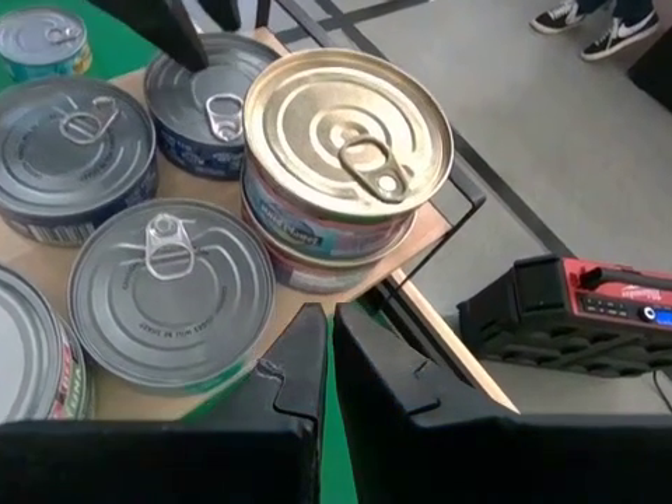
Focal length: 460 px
Query: What's the spatial distance between the point at (20, 58) and the point at (440, 163)?
1: 0.934 m 2: 0.194 m 3: 0.426 m 4: 2.048 m
Result: 3
Query: Can you tell me whether the point at (655, 20) or the point at (252, 133) is closer to the camera?
1: the point at (252, 133) 2: the point at (655, 20)
Result: 1
Query: I need the actual distance from the point at (646, 133) to the point at (655, 20), not the on-screen one.
1: 0.848 m 2: 0.165 m 3: 0.285 m 4: 0.492 m
Result: 4
Query: does the point at (440, 163) sit further than 0.4 m away from the lens
1: Yes 2: No
Result: 2
Query: From where this photo was taken, how far away is the point at (291, 100)?
1: 0.185 m 2: 0.103 m
Result: 1
Query: I'd like the distance from the camera to the point at (499, 142).
1: 3.864 m 2: 1.768 m
Result: 2
Query: Of the point at (646, 133) and the point at (20, 58), is the latter farther from the camera?
1: Yes 2: No
Result: 2
Query: What is the distance between the point at (291, 100) and the point at (252, 133), measured point to point?
1: 0.007 m 2: 0.026 m 3: 0.013 m
Result: 2
